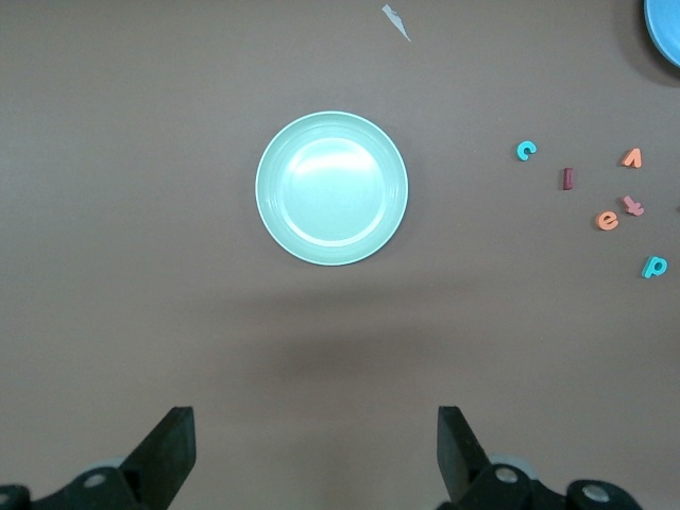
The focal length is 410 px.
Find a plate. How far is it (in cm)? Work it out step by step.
Location: (332, 183)
Opposite edges: (332, 112), (332, 265)
Apparent span = 265 - 112 = 153 px
True span: about 19.7 cm
Distance = focal length * true span / apparent span = 410 * 19.7 / 153 = 52.8 cm
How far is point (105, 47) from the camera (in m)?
0.530
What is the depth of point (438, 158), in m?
0.551
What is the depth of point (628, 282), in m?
0.575
